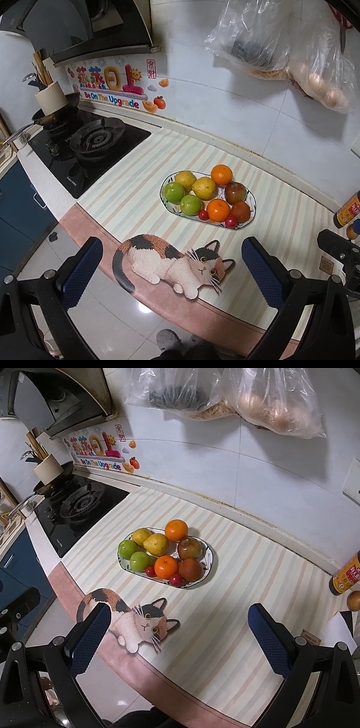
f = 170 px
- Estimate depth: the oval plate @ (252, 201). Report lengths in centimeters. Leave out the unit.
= 46.2
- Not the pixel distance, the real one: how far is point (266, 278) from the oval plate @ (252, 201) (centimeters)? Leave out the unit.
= 42.1
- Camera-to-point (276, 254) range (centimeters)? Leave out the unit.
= 38.3
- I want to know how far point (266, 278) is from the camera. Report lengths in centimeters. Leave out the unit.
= 7.4
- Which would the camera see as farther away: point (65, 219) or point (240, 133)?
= point (240, 133)
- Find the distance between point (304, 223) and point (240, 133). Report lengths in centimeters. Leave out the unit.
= 37.6
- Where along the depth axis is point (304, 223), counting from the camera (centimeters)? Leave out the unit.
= 43.8
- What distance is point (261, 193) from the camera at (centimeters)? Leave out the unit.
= 51.1
